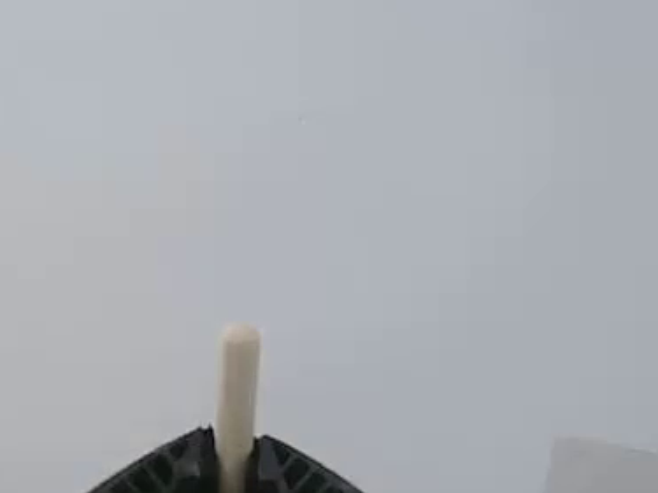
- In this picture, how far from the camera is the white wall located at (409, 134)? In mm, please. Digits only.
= 485
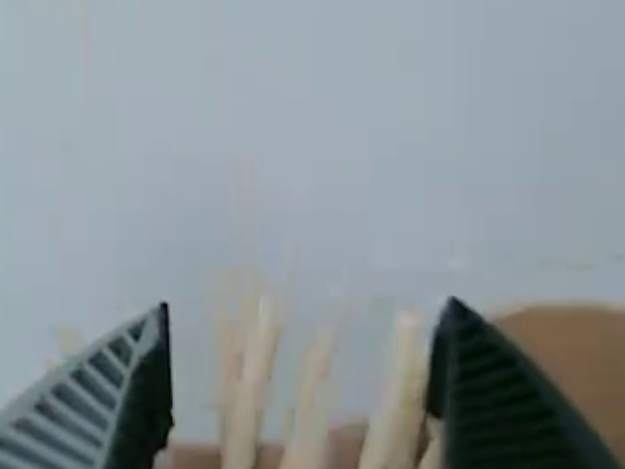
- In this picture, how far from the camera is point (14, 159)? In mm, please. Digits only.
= 328
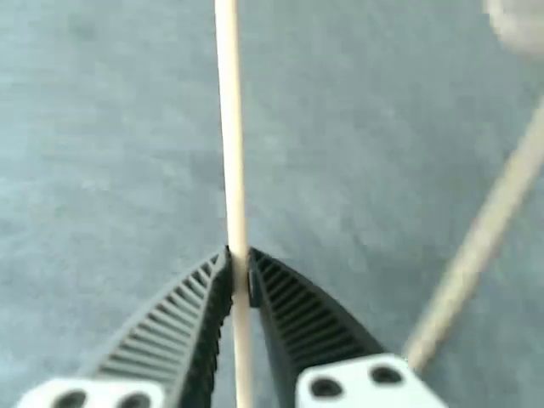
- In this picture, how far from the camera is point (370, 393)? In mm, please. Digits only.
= 71
